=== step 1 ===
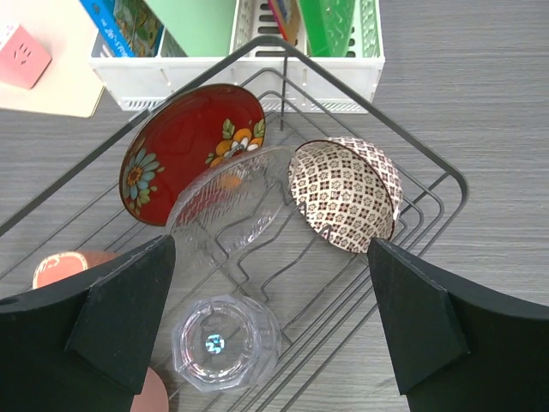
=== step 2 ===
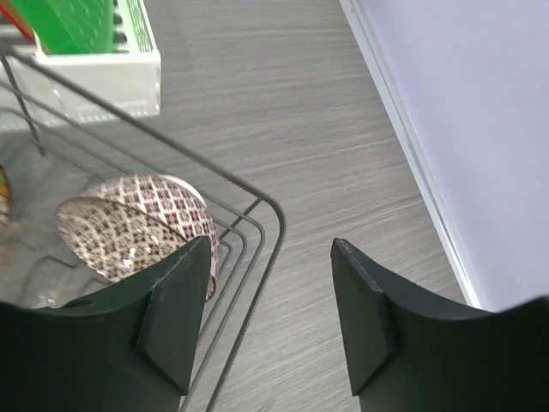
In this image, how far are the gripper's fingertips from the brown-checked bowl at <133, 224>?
approximately 16.8 cm
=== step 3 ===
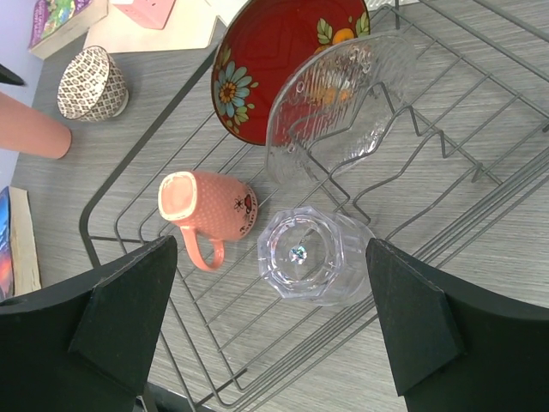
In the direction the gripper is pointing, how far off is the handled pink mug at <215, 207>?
approximately 10.9 cm
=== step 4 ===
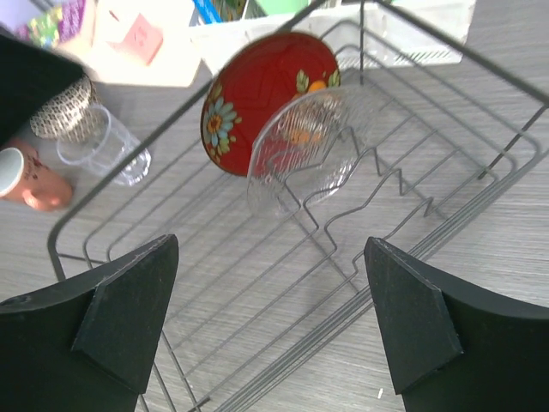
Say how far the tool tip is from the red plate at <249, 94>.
approximately 21.0 cm
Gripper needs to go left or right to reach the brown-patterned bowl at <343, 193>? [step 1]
right
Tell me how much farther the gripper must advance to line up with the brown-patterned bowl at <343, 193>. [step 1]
approximately 15.3 cm
